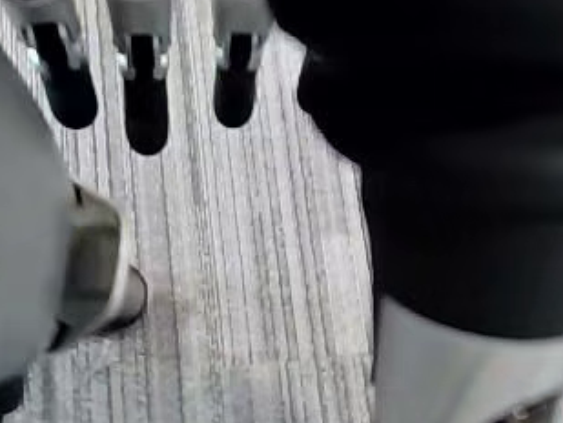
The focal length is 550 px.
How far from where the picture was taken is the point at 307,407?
1.427 ft

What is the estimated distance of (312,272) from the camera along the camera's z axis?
0.470 m

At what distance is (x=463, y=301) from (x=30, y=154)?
89 millimetres

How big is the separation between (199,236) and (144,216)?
1.89 inches

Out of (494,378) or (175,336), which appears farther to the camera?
(175,336)

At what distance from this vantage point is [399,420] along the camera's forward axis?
78mm

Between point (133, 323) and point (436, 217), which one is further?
point (133, 323)

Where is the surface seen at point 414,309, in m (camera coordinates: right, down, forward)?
(0.015, 0.011, 0.064)

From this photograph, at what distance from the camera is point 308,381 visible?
17.38 inches

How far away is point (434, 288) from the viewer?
2.38 inches

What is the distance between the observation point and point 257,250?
1.509 ft

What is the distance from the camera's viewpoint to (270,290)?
45.3 centimetres

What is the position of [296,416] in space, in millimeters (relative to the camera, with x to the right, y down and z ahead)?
(11, 162, 430)

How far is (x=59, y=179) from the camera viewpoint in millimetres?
122

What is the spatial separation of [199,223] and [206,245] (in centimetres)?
2.0

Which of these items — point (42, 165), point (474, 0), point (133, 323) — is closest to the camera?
point (474, 0)

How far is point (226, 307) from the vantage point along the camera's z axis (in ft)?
1.434

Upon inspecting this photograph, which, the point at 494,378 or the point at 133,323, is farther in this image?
the point at 133,323

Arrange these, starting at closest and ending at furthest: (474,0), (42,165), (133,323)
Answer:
(474,0) → (42,165) → (133,323)

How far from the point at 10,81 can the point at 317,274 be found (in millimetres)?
387

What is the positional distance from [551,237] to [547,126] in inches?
0.41

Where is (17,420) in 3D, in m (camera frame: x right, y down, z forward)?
(-0.189, 0.150, 0.364)

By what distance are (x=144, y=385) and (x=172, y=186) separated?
16.2 centimetres
